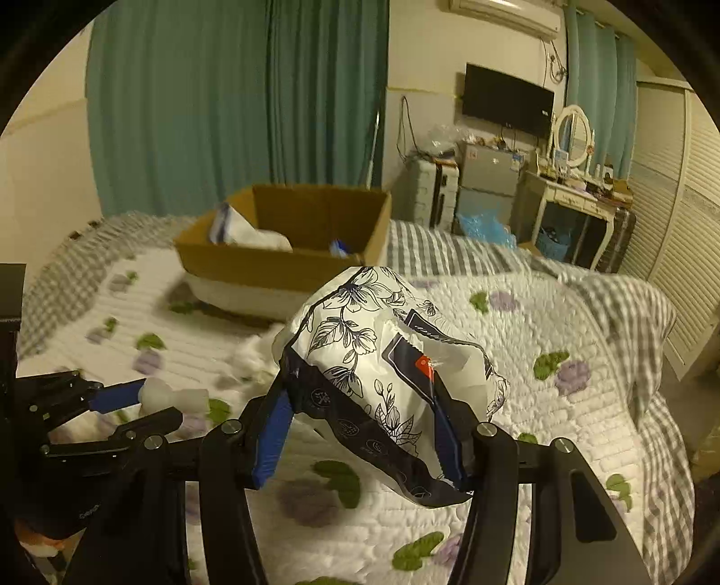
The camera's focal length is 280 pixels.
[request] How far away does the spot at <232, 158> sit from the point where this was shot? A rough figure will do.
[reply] 145 cm
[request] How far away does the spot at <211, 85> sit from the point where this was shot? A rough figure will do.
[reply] 102 cm
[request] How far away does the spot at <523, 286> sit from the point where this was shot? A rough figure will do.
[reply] 36 cm
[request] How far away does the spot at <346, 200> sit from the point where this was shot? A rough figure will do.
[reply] 38 cm
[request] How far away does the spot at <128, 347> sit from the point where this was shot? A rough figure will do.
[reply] 27 cm
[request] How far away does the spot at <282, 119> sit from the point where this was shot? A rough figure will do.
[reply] 175 cm
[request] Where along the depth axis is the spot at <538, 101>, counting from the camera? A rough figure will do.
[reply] 131 cm
